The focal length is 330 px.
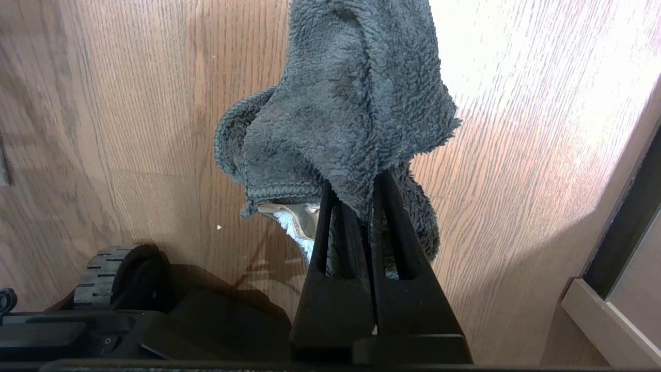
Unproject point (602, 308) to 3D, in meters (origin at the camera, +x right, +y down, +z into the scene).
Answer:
(0.384, 0.170, 0.467)

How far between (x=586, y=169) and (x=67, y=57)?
70.6cm

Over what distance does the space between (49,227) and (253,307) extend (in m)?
0.355

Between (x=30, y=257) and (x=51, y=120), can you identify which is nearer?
(x=51, y=120)

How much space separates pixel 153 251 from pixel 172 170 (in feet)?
0.470

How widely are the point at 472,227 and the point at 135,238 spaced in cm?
53.1

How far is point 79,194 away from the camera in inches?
20.23

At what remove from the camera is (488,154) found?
451mm

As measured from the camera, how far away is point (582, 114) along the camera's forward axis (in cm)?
42.5

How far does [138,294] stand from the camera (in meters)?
0.472

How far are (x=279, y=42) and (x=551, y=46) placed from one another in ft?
1.074

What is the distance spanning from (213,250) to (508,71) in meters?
0.494

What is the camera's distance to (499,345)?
0.594 metres

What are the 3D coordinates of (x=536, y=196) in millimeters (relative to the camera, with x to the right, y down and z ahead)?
(293, 13, 472)

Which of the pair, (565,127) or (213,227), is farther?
(213,227)

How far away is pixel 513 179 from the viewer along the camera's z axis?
0.463 meters

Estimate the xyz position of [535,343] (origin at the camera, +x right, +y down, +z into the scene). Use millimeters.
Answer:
(362, 275, 585)

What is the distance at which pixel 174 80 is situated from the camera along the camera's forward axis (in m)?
0.437

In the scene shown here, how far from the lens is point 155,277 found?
0.517 meters

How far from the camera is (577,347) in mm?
579

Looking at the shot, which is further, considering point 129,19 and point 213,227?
point 213,227
